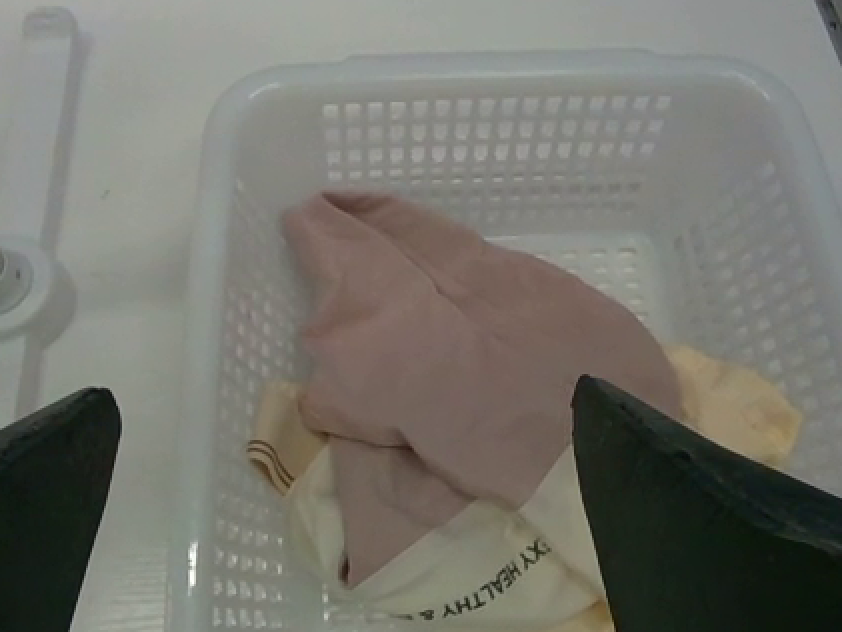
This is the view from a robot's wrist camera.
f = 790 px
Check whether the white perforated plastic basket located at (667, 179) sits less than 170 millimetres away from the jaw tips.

no

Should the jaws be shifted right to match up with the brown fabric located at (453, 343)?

yes

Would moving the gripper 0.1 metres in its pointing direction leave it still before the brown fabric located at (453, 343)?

yes

